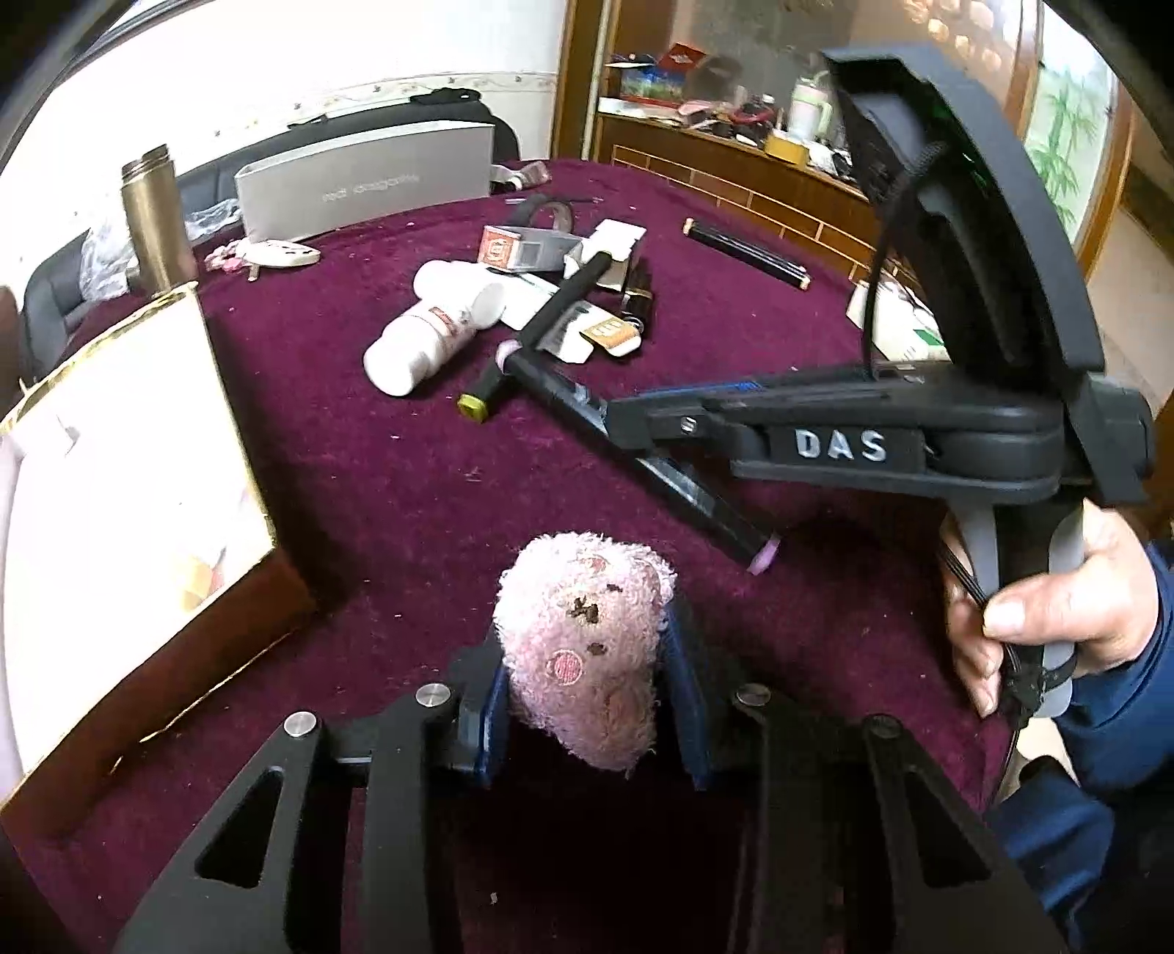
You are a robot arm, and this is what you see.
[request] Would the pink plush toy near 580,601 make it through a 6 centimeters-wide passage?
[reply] Yes
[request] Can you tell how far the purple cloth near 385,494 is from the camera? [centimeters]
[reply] 17.3 centimeters
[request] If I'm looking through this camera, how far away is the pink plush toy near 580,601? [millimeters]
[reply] 98 millimeters
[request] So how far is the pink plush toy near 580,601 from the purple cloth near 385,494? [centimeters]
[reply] 11.4 centimeters
